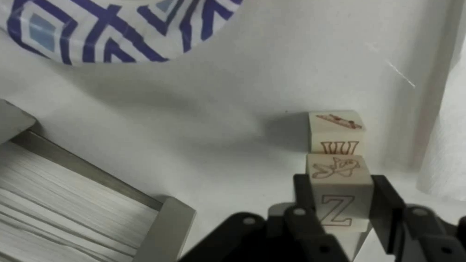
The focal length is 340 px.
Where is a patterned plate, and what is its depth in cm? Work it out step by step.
Location: (106, 36)
Edge pixels: (3, 29), (219, 29)
Apparent size = 219 − 3 = 216 px
True size ≈ 9.5 cm
Depth = focal length × true size ÷ apparent size = 340 × 9.5 ÷ 216 = 15.0 cm
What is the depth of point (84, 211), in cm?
20.6
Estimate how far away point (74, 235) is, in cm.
18.8
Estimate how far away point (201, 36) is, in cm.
15.4
